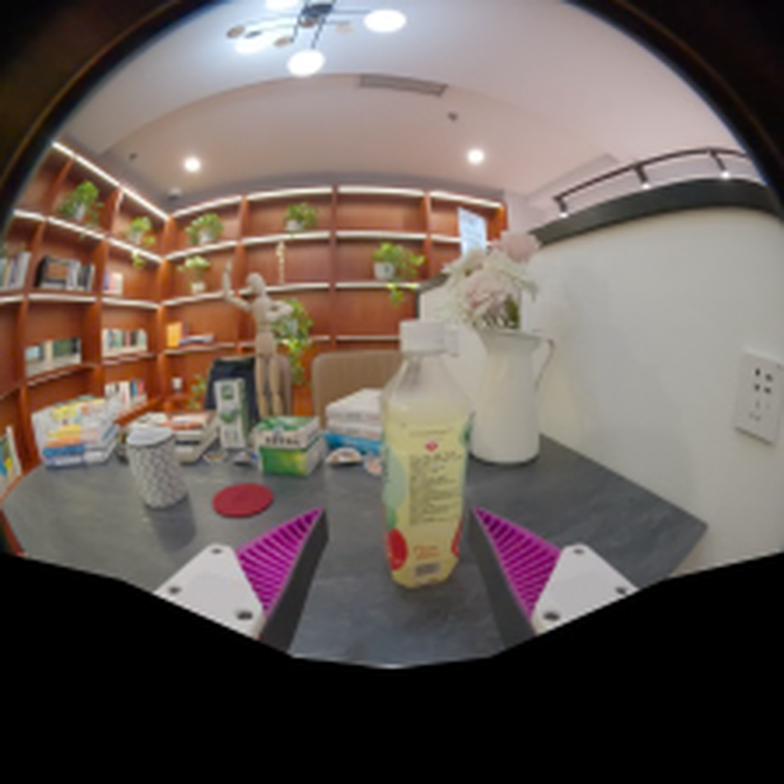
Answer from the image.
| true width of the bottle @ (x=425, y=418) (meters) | 0.056 |
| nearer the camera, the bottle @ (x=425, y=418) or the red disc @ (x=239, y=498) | bottle |
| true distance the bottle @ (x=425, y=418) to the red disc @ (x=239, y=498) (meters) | 0.319 |
